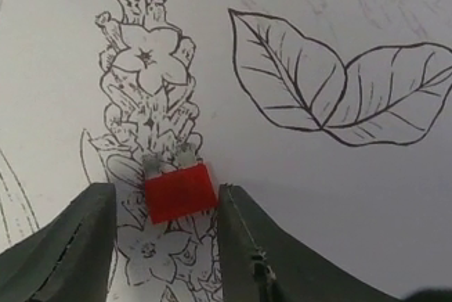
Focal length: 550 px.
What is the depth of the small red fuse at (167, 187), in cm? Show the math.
True size ≈ 1.8 cm
Endpoints: (145, 194), (208, 176)
Size in the image = sqrt((208 - 145)^2 + (194 - 176)^2) = 66 px
Depth = focal length * true size / size in the image = 550 * 1.8 / 66 = 15.0 cm
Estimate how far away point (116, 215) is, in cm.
14.6
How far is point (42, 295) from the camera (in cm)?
7.3
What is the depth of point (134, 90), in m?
0.150
